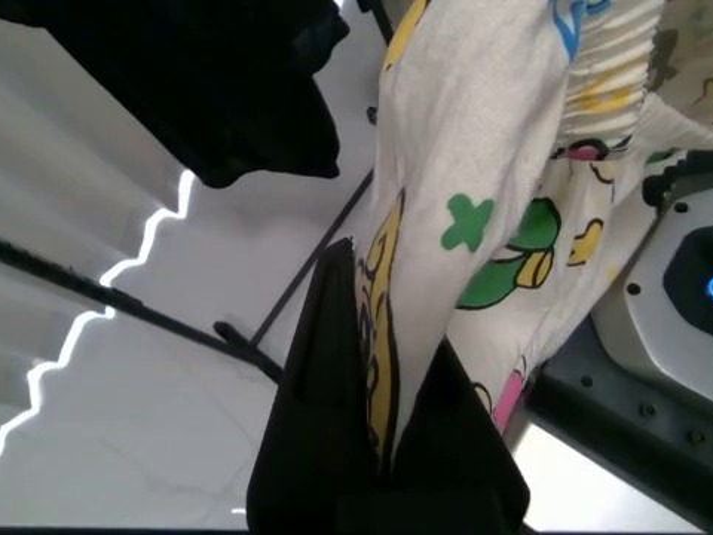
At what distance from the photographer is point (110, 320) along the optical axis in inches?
55.32

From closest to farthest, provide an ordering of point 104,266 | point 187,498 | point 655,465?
point 655,465
point 187,498
point 104,266

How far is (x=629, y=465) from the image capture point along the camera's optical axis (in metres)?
0.275

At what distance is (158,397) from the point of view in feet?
4.140

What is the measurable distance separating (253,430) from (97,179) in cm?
86.4

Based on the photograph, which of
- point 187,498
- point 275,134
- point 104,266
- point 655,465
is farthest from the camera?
point 104,266

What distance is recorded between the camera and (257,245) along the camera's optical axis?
1.352 m

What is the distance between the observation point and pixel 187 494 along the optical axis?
113.0 centimetres

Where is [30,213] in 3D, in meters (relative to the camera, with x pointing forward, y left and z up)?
(1.262, 0.905, 0.150)

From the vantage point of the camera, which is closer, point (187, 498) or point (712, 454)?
point (712, 454)

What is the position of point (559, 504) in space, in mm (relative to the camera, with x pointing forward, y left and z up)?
(263, -107, -126)

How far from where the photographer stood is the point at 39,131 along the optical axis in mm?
1177

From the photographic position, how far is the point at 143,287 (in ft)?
4.661

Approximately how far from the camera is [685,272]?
306 mm

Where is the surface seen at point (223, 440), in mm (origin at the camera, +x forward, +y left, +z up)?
(1155, 327, -426)

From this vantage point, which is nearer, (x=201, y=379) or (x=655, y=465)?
(x=655, y=465)

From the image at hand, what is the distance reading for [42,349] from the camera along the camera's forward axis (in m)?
1.433

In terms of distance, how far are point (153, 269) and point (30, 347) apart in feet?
1.557

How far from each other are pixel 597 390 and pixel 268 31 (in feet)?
1.873

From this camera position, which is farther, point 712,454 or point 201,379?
point 201,379

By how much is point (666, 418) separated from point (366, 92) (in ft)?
4.265

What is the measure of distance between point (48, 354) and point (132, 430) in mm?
434

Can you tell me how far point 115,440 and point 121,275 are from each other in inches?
19.59
